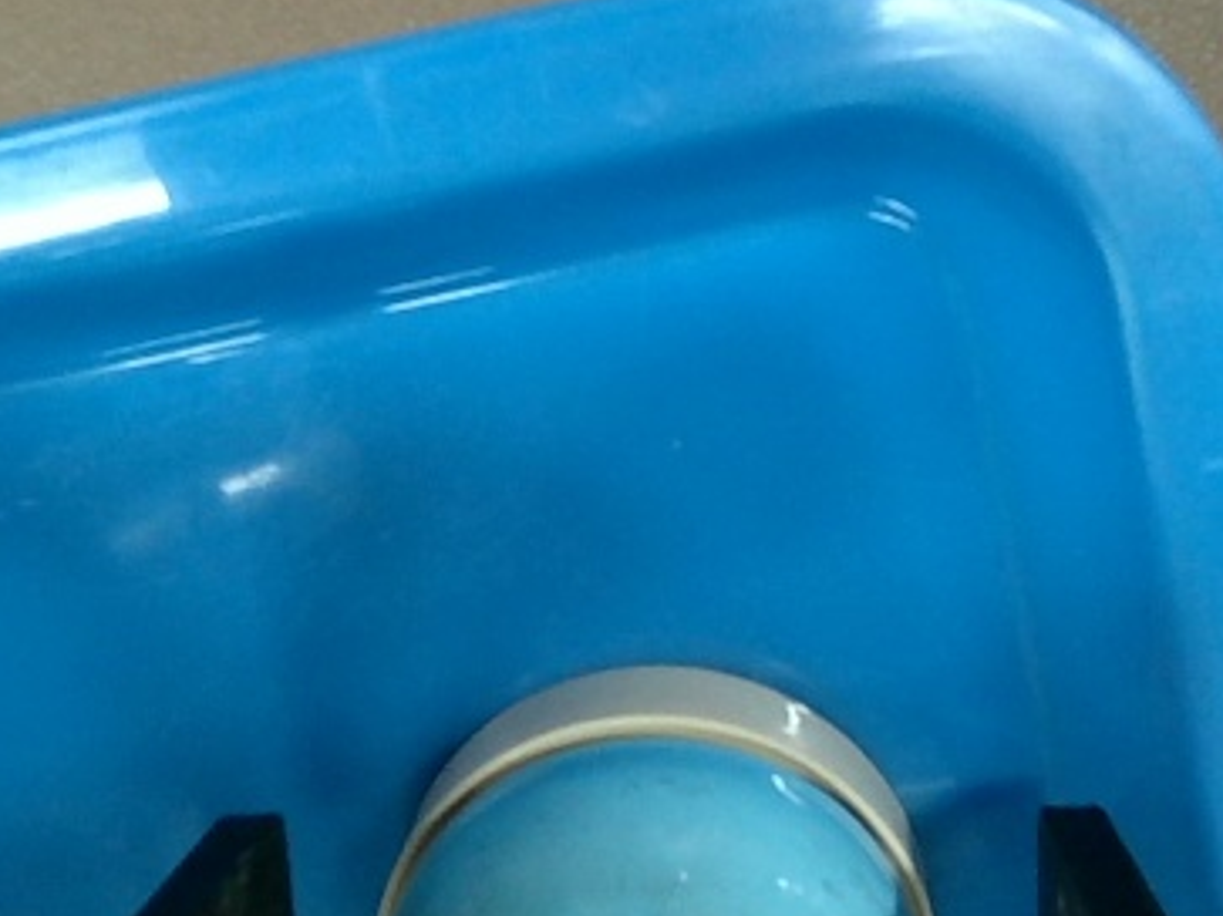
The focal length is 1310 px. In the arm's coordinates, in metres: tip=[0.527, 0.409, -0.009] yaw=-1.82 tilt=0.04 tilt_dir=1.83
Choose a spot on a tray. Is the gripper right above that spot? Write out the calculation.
Tray: at (790, 321)
Where the gripper would land: (663, 836)
Gap right in the image ≈ 0.017 m
Gap up in the image ≈ 0.066 m
Image right, in the arm's axes = (cos(yaw), sin(yaw)) = (cos(-1.82), sin(-1.82)) = (-0.247, -0.969)
Image up, in the arm's axes = (-sin(yaw), cos(yaw)) = (0.969, -0.247)
Move = gap right × image right + gap up × image up = 0.017 × (-0.247, -0.969) + 0.066 × (0.969, -0.247) = (0.060, -0.033) m
Target = tip + move = (0.527, 0.409) + (0.060, -0.033) = (0.587, 0.376) m
Distance to move = √(0.060² + (-0.033)²) = 0.068 m
Lined up (within 0.02 m)? 0.068 ≥ 0.02, so no
